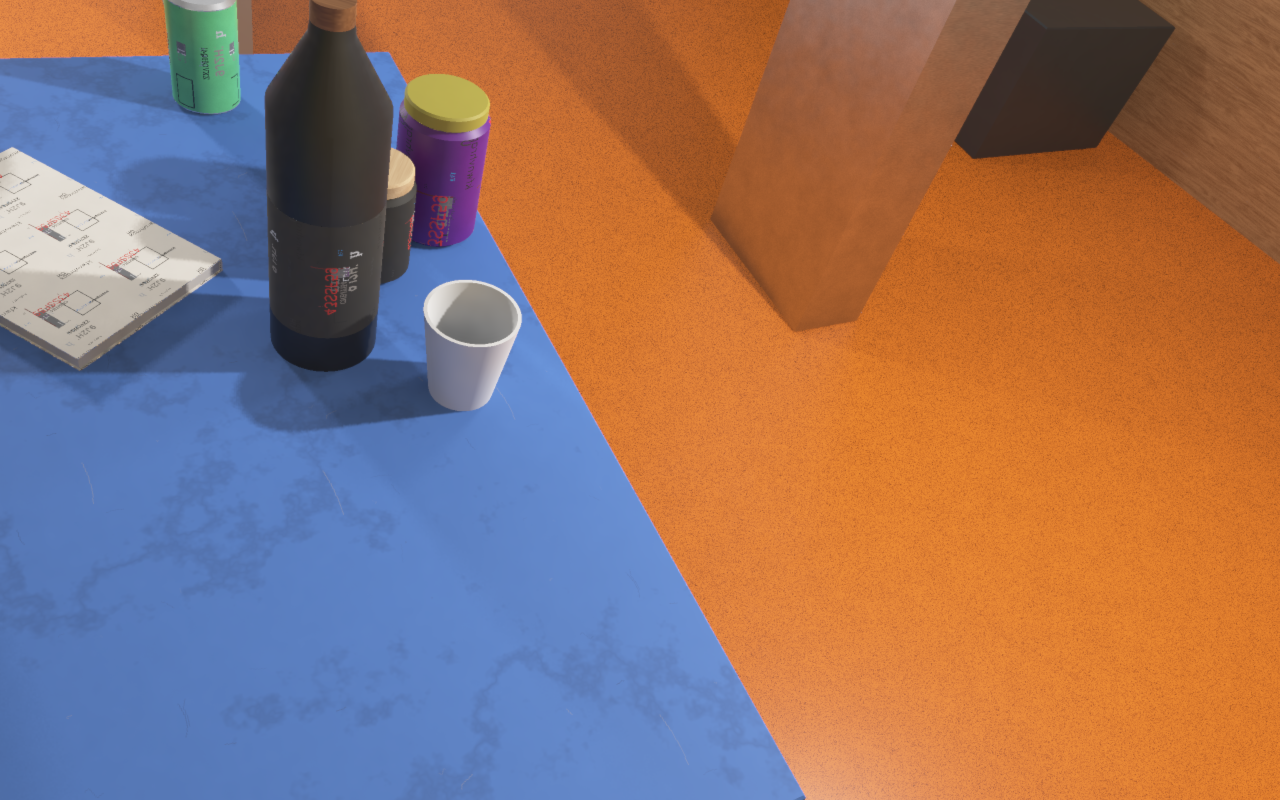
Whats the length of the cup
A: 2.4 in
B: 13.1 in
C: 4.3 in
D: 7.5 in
C: 4.3 in
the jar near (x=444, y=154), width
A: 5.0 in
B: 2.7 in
B: 2.7 in
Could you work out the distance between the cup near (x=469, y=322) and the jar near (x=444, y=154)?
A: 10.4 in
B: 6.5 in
B: 6.5 in
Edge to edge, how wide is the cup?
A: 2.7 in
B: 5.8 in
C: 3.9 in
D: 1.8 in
A: 2.7 in
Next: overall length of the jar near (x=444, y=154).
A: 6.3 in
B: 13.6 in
A: 6.3 in
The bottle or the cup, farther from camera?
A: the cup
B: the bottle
A: the cup
